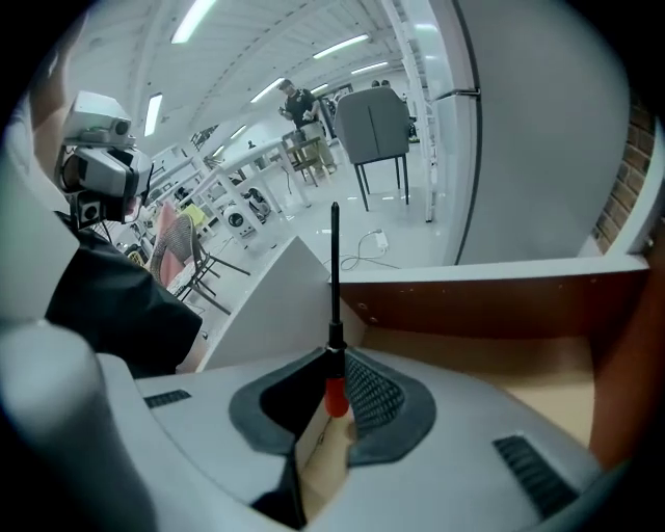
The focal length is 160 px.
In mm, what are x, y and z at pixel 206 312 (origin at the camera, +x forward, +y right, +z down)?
(1269, -1260, 403)

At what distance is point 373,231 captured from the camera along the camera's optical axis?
3.872 ft

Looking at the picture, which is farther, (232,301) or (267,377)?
(232,301)

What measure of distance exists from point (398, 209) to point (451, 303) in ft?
4.298

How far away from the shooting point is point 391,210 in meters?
1.277

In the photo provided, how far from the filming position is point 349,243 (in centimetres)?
118.5

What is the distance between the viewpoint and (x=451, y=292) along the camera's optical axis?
0.144 metres

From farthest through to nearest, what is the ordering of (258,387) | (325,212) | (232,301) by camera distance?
1. (325,212)
2. (232,301)
3. (258,387)

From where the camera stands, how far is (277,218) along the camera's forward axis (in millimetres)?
1901

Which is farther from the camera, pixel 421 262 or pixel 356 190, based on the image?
pixel 356 190

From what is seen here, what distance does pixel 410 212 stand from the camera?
3.874 ft

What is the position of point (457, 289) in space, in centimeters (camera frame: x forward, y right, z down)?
(13.7, 12.7, 1.9)

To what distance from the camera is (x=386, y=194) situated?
1458 millimetres

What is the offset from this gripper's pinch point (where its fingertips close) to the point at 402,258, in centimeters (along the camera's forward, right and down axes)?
(84.3, 43.8, -13.6)

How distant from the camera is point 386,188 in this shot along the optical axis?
1539 millimetres

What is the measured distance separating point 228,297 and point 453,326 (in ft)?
5.224

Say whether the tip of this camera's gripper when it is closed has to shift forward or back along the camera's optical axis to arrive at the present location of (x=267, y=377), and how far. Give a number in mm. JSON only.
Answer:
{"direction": "back", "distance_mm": 45}

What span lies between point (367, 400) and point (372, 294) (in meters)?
0.147

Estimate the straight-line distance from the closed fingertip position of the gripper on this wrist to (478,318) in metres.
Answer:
0.193

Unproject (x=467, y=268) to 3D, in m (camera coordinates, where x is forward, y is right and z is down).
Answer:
(0.132, 0.134, -0.003)

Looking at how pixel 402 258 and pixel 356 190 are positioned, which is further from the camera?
pixel 356 190

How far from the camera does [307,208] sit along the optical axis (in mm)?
1801

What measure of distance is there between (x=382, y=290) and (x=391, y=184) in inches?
70.32

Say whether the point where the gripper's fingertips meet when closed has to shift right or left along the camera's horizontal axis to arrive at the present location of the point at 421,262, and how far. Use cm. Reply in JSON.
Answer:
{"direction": "right", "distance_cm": 53.4}

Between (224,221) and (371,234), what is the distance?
1543 millimetres

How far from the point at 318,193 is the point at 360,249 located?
4.260 ft

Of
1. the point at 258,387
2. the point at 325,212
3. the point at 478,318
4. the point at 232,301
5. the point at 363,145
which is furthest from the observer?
the point at 325,212
